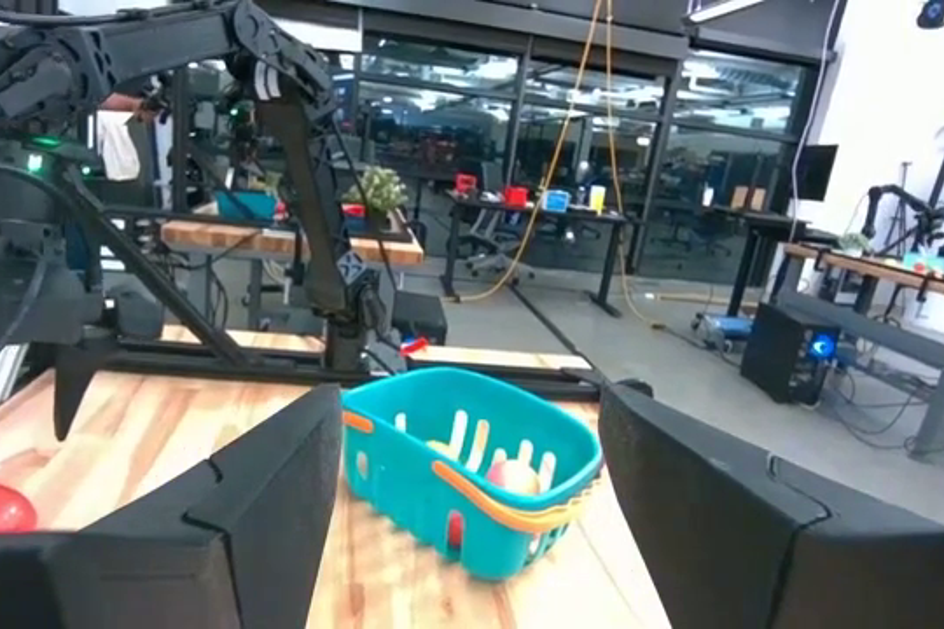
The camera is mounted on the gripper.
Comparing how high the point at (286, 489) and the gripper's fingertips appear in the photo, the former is lower.
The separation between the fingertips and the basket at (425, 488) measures 36 centimeters.
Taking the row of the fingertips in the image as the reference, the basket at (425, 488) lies below it.
